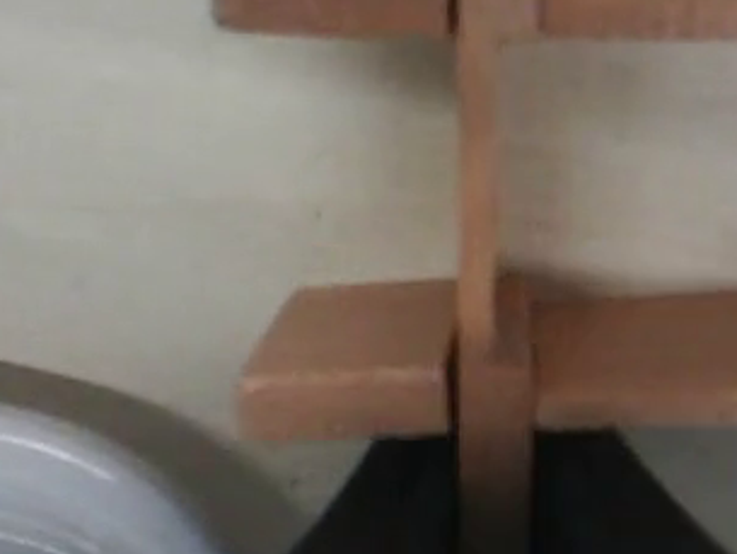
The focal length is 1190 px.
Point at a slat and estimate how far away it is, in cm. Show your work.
Location: (346, 366)
Endpoints: (247, 365), (448, 357)
Apparent size = √((448 - 247)² + (365 - 357)²) = 201 px
Real size ≈ 1.7 cm
Distance from the camera = focal length · real size / apparent size = 1190 · 1.7 / 201 = 10.1 cm
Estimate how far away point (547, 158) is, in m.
0.116
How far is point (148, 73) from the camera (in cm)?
11.8
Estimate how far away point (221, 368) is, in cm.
12.4
